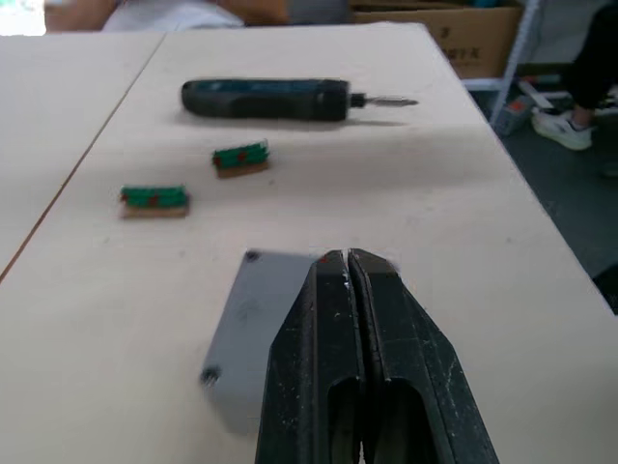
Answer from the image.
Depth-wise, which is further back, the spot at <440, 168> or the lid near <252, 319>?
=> the spot at <440, 168>
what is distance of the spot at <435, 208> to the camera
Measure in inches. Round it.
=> 12 inches
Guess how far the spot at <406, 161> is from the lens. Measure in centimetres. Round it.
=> 34 centimetres
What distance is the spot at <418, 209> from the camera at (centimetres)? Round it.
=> 29 centimetres
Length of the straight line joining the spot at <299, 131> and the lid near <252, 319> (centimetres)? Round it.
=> 25 centimetres
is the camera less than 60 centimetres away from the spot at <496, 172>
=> yes
